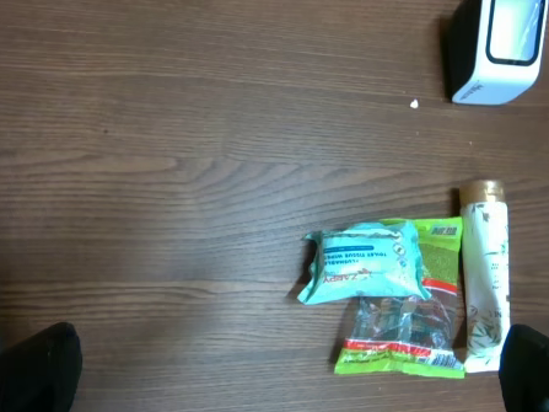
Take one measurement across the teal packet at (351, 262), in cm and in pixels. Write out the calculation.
Actual span ≈ 11.0 cm
Edge pixels: (310, 265), (422, 259)
Apparent span = sqrt((422 - 310)^2 + (265 - 259)^2) = 112 px
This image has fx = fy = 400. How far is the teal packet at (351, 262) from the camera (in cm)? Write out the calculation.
Distance from the camera = focal length * actual span / apparent span = 400 * 11.0 / 112 = 39.3 cm
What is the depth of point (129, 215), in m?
0.390
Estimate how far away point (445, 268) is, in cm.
42.4
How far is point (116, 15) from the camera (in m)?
0.416
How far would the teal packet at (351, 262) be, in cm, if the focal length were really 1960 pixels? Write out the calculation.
Distance from the camera = focal length * actual span / apparent span = 1960 * 11.0 / 112 = 192.5 cm
